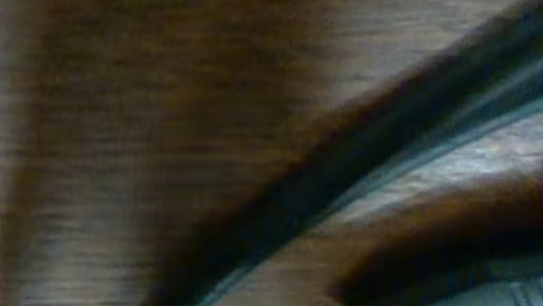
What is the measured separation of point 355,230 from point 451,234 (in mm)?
13

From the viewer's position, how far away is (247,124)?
7.3cm

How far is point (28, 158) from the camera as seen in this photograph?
7.2cm

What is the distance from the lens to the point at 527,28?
70 mm

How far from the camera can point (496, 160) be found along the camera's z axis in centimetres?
8.0

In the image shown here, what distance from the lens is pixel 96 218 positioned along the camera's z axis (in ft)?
0.255

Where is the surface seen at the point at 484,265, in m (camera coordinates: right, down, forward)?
(0.028, 0.015, 0.083)

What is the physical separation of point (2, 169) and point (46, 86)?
1.4 centimetres

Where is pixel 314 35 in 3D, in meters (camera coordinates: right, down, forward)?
(0.004, -0.013, 0.068)

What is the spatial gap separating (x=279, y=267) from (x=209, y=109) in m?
0.027

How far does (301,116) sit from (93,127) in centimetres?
2.5

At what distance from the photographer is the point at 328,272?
8.7cm

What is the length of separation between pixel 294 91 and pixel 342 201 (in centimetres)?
1.7

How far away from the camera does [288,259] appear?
3.35 inches

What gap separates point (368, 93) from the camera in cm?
7.3

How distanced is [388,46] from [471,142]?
18 millimetres

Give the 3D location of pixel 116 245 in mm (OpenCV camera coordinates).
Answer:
(-22, 13, 81)

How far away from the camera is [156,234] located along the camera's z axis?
80mm
